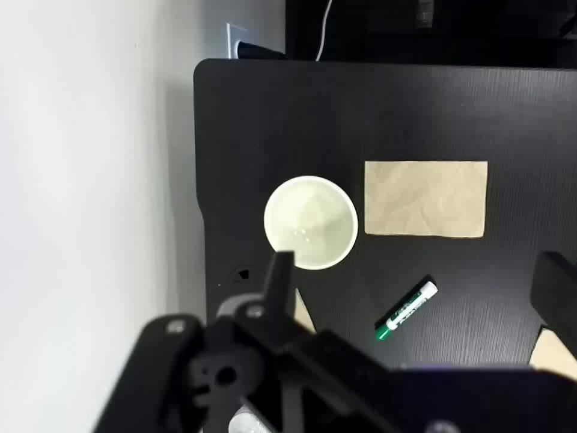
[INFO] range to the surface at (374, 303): 66.0cm
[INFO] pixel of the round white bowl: (308, 211)
